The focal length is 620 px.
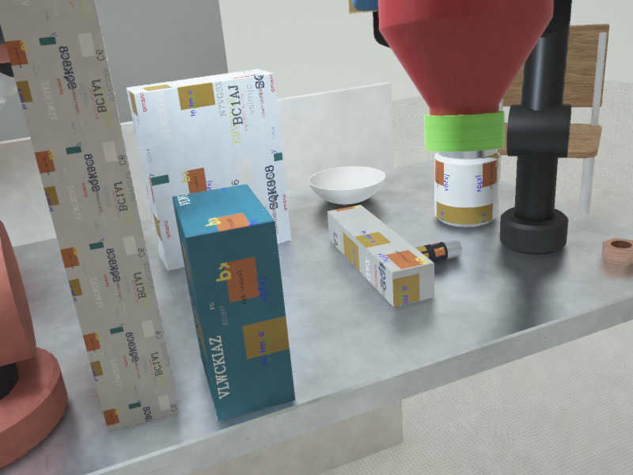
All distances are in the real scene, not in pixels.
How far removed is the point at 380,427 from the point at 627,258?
0.990 meters

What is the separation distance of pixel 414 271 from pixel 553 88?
252mm

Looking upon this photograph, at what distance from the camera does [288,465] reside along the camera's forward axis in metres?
1.445

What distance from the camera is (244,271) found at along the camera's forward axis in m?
0.437

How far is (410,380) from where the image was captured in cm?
52.2

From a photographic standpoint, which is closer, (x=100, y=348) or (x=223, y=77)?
(x=100, y=348)

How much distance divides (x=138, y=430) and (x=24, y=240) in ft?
2.286

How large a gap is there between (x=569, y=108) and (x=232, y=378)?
0.448 metres

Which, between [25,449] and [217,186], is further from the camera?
[217,186]

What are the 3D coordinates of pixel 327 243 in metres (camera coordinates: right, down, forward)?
(0.013, 0.007, 0.775)

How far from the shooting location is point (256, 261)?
1.436ft

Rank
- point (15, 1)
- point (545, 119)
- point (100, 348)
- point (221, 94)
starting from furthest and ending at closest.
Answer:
point (221, 94), point (545, 119), point (100, 348), point (15, 1)

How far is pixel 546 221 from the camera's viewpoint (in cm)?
69.5

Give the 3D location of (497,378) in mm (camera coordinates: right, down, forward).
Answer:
(521, 407, 1778)

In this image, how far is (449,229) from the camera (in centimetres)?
78.6

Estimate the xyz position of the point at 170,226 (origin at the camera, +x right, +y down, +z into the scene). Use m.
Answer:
(-0.170, -0.012, 0.719)

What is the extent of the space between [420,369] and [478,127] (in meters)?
0.336

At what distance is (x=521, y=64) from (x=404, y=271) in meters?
0.393

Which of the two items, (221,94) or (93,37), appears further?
(221,94)

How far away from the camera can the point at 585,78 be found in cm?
247.0

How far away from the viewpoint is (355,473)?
4.870 feet

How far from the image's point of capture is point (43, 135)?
38.6 centimetres

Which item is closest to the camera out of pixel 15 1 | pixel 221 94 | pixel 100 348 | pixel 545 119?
pixel 15 1
